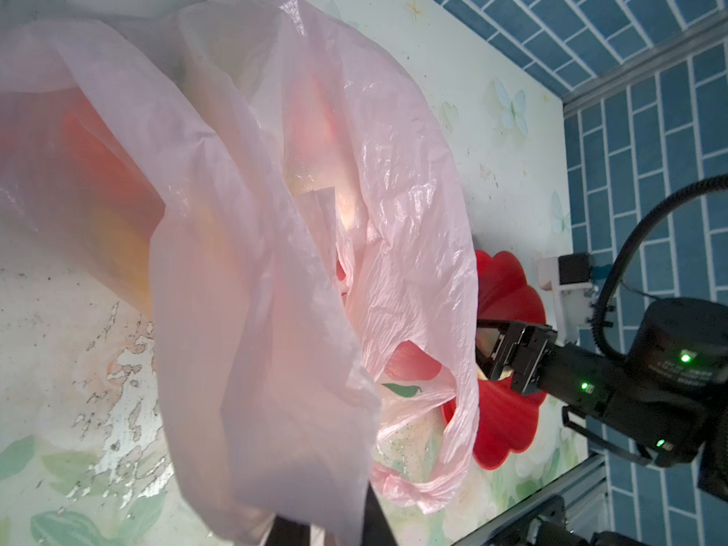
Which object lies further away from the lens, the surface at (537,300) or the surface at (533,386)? The surface at (537,300)
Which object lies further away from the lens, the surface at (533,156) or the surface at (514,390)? The surface at (533,156)
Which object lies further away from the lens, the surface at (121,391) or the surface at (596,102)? The surface at (596,102)
